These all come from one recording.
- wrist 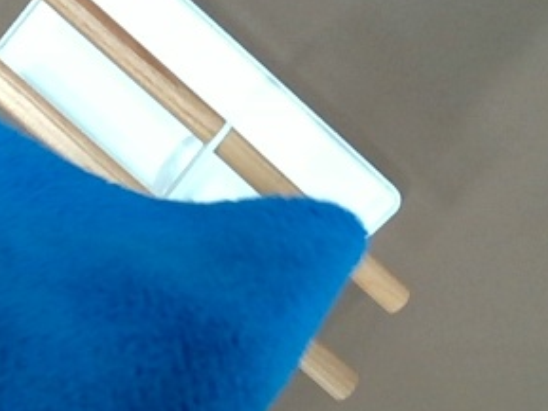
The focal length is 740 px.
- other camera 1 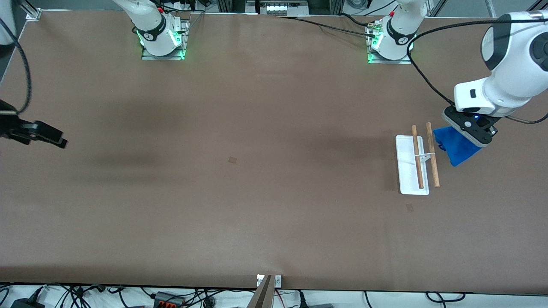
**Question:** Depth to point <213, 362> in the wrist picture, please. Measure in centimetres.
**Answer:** 10.0 cm

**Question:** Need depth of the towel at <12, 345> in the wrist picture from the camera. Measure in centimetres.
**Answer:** 9.4 cm

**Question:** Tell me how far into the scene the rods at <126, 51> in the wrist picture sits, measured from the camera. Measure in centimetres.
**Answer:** 31.6 cm

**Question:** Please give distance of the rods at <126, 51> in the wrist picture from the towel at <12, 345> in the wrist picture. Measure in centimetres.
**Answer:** 24.0 cm

